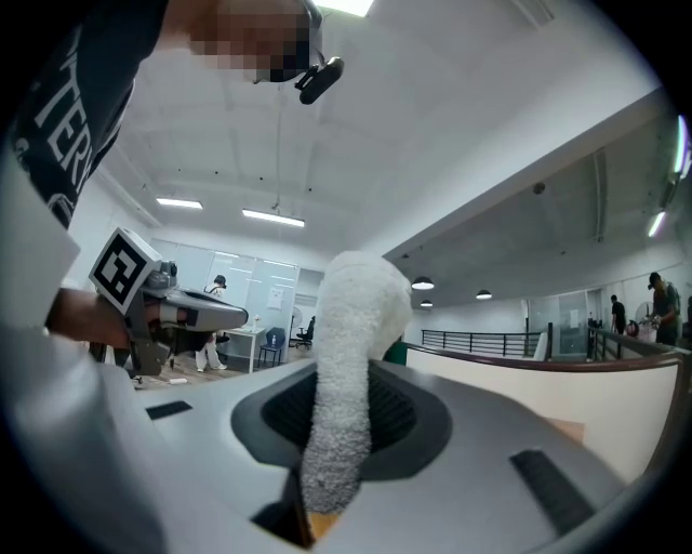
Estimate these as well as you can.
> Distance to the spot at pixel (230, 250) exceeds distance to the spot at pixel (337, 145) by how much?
The spot at pixel (230, 250) is farther by 4.1 feet.
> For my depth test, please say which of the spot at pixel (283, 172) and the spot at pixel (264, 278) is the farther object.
That's the spot at pixel (264, 278).
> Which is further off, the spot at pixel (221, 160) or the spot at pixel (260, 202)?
Looks like the spot at pixel (260, 202).
